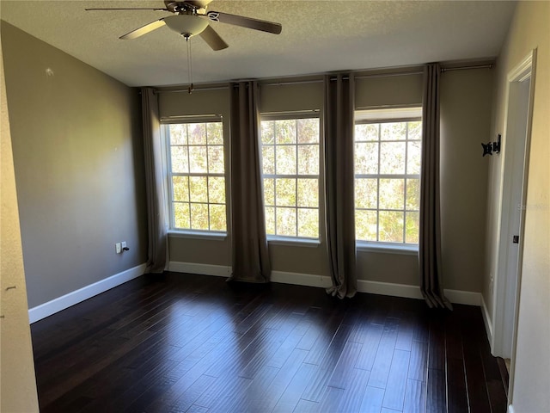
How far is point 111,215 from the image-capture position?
4570mm

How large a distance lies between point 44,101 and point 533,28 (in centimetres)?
400

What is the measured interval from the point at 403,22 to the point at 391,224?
2065 mm

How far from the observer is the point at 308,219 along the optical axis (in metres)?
4.55

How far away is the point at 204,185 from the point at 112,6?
241 centimetres

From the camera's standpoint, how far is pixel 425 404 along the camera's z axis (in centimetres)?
234

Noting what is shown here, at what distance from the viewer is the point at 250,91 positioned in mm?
4383

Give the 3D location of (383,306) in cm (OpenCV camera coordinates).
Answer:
(111, 102, 386)

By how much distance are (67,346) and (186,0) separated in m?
2.82

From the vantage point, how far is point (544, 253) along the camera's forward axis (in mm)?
1680

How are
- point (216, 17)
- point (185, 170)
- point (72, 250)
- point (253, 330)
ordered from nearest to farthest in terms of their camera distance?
point (216, 17)
point (253, 330)
point (72, 250)
point (185, 170)

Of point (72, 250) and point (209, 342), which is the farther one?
point (72, 250)

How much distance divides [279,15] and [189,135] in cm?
237

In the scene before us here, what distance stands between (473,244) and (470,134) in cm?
109

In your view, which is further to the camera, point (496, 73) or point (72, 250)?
point (72, 250)

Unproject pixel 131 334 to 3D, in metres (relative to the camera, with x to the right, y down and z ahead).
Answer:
(-1.27, 1.13, 3.35)

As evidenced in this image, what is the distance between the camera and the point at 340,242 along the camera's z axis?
13.6ft

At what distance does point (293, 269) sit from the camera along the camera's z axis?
15.1 ft

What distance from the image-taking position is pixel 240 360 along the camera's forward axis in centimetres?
288

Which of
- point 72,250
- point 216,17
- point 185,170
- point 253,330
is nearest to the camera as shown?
point 216,17

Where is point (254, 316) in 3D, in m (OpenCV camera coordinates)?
(-0.20, 1.07, 3.70)

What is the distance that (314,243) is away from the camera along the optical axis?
447cm

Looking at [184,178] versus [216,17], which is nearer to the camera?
[216,17]
